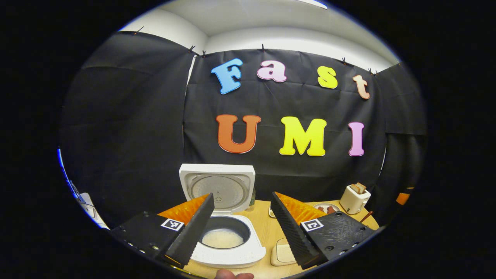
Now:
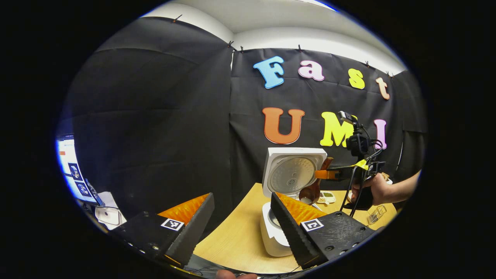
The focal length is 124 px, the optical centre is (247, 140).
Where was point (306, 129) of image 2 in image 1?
[263, 137]
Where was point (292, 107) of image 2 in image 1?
[247, 113]
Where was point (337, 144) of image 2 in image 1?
[300, 152]
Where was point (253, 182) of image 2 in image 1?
hidden
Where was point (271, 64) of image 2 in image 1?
[229, 67]
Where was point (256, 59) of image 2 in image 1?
[215, 64]
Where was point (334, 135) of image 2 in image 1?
[297, 142]
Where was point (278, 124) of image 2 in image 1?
[232, 132]
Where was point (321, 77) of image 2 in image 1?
[283, 78]
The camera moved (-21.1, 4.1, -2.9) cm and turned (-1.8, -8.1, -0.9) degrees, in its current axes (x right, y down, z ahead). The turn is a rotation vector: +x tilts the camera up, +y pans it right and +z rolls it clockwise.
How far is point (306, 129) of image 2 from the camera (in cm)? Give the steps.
In image 1: (263, 137)
Lens distortion: too large to triangulate
Estimated depth ≈ 82.3 cm
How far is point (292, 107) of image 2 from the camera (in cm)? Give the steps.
In image 1: (247, 113)
Lens distortion: too large to triangulate
Estimated depth ≈ 83.9 cm
